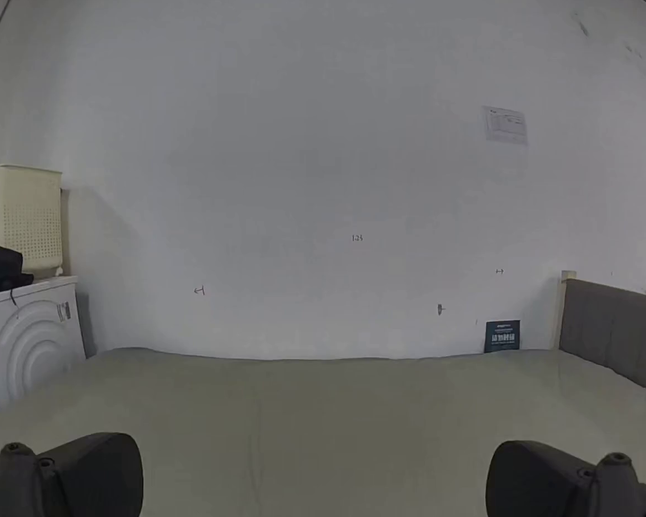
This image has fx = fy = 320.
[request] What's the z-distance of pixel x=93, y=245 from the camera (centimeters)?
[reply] 121.9 cm.
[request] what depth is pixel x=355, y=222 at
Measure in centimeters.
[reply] 118.8 cm.
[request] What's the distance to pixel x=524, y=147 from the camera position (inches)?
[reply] 45.6 in.
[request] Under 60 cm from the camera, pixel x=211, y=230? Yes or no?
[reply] No.
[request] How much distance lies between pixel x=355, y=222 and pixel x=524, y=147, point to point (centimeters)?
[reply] 83.9 cm.
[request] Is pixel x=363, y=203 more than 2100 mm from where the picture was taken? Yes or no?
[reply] No.
